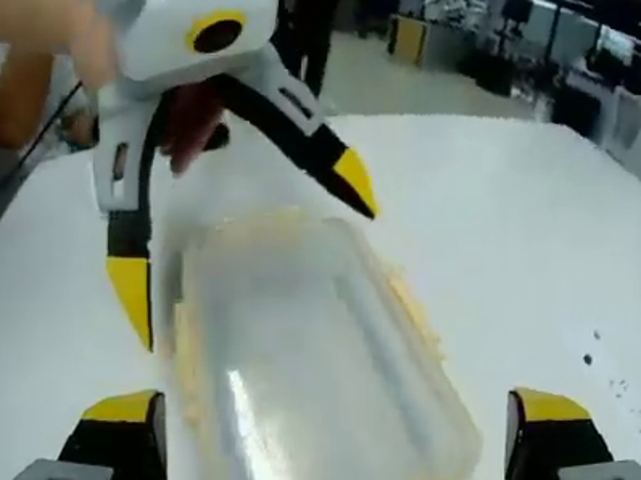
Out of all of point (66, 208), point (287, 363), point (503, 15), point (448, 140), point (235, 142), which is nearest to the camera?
point (287, 363)

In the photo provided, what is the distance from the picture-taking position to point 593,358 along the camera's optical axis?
0.703 ft

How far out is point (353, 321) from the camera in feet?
0.820

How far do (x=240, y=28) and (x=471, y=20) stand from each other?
478.8 centimetres

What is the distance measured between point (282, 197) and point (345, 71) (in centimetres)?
358.6

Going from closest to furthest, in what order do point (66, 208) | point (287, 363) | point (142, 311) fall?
point (142, 311), point (287, 363), point (66, 208)

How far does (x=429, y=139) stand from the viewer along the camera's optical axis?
0.519 meters

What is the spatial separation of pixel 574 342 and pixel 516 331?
0.063 metres

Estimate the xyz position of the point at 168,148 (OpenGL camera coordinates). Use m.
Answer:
(-0.099, 0.059, -0.201)

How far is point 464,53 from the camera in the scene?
3.693 metres

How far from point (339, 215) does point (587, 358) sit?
0.916 feet

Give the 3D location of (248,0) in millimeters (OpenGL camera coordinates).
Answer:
(-32, 104, -120)

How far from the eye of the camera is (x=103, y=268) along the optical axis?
10.64 inches

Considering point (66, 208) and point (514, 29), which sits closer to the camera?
point (66, 208)

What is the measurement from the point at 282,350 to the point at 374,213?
0.114 metres

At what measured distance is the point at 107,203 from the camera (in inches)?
5.71

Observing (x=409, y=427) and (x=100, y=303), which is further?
(x=100, y=303)

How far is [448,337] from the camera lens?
0.240m

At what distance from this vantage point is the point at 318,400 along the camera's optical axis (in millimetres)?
201

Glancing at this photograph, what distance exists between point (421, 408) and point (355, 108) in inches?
107.05

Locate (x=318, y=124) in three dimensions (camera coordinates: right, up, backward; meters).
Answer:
(-0.002, 0.072, -0.206)

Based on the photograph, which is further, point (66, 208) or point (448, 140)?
point (448, 140)

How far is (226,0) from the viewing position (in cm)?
11.4
